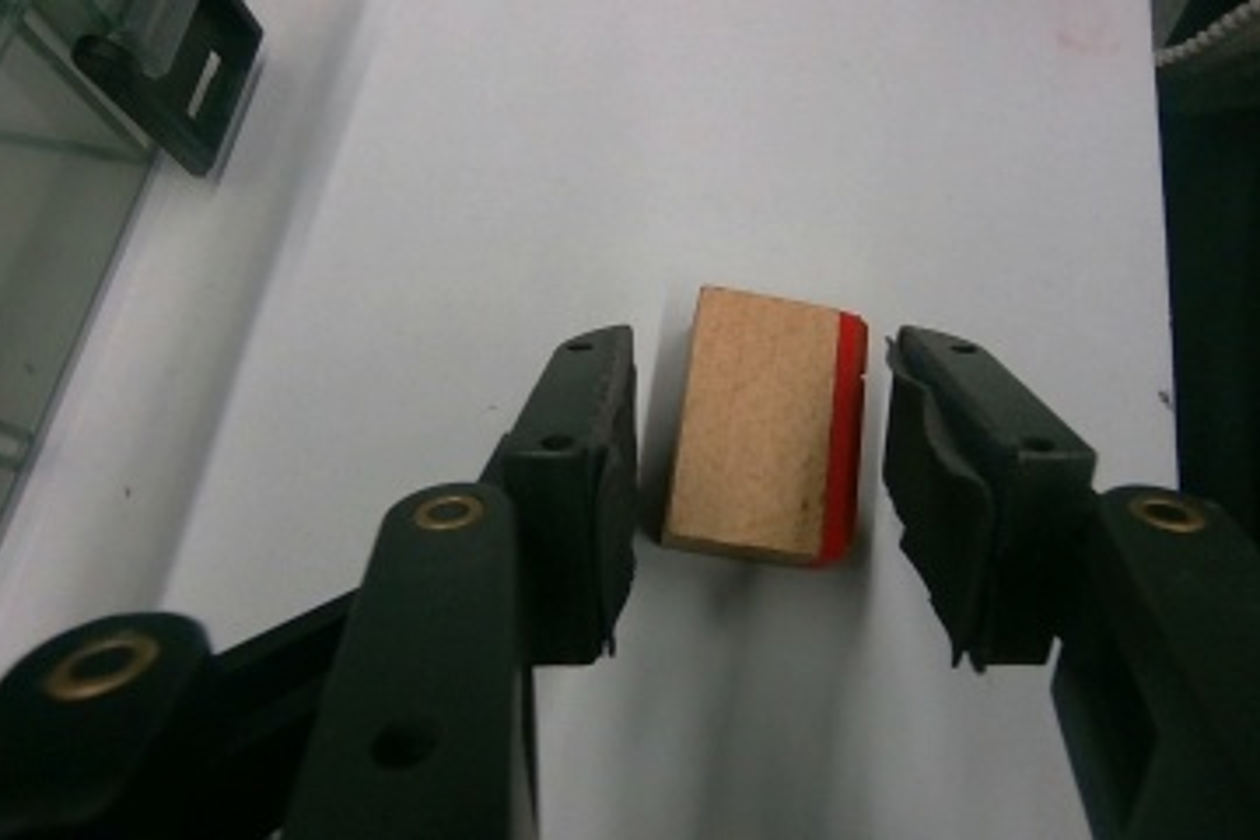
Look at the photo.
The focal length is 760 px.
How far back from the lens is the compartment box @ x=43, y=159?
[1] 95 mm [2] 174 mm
[1]

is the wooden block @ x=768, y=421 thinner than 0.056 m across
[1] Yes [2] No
[1]

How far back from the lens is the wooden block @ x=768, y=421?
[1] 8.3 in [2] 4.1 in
[2]

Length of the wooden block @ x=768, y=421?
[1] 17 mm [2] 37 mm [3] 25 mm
[2]

